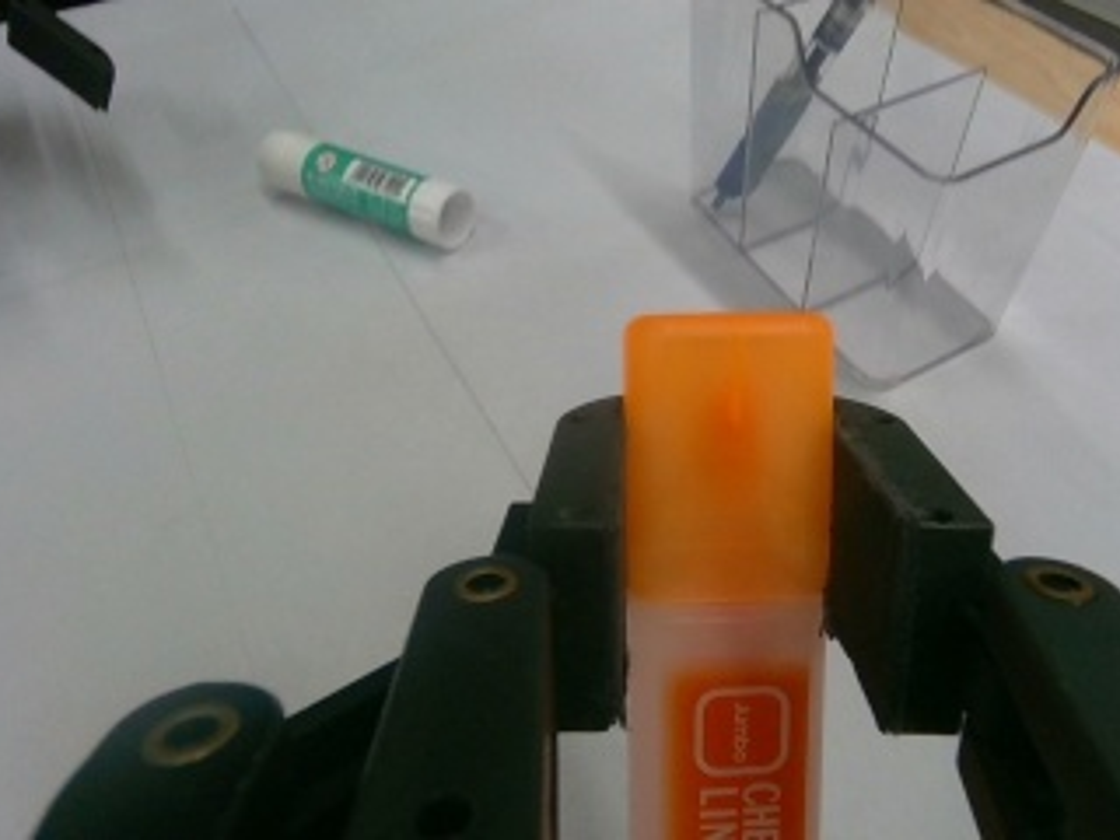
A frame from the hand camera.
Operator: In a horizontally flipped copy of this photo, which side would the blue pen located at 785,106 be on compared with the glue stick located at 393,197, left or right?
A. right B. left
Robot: B. left
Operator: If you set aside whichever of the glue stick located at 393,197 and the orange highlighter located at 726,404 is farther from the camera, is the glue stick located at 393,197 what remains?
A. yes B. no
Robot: B. no
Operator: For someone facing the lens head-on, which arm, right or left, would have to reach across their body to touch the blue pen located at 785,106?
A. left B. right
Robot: B. right
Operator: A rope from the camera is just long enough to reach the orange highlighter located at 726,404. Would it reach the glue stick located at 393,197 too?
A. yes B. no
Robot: B. no
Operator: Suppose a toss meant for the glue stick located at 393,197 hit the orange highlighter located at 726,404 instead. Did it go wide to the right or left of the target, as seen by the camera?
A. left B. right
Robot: B. right
